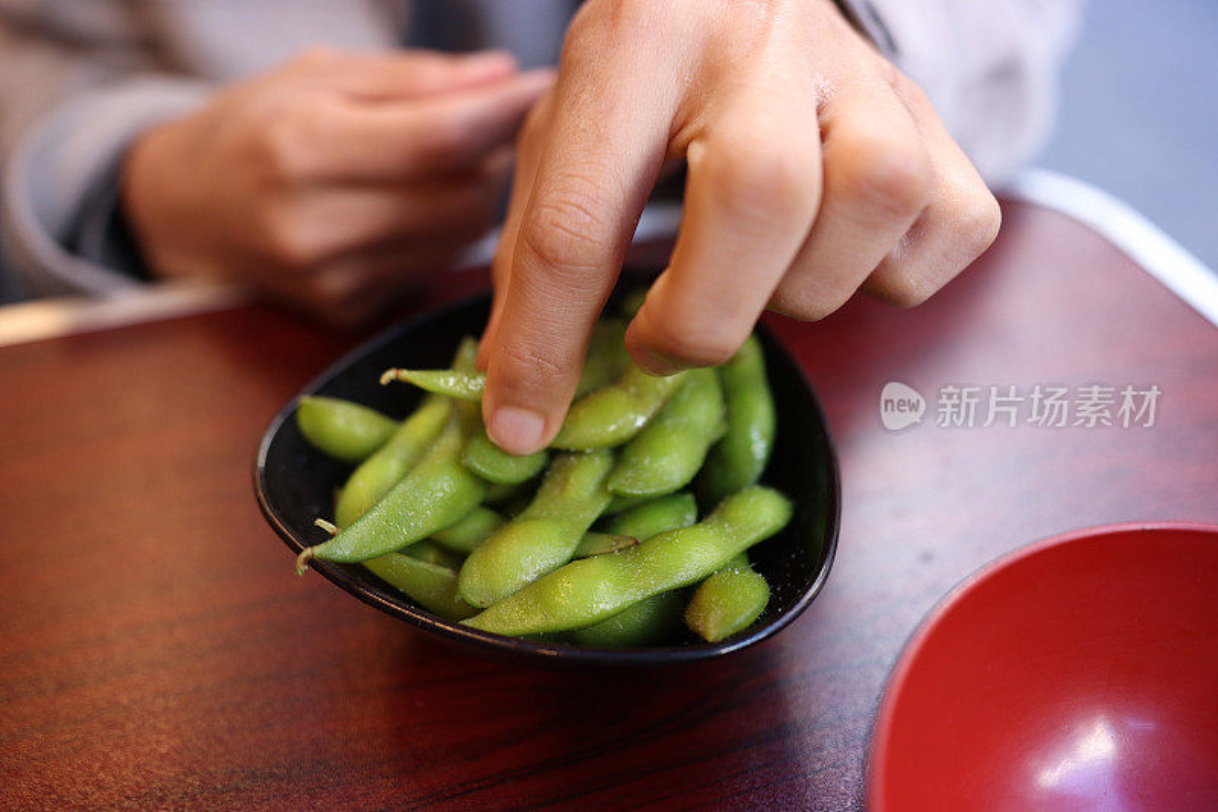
Need the green edamame pod at pixel [638, 569]'s length.
=> 6.3 cm
Distance of the green edamame pod at pixel [638, 569] from the lens?
=> 20.0 cm
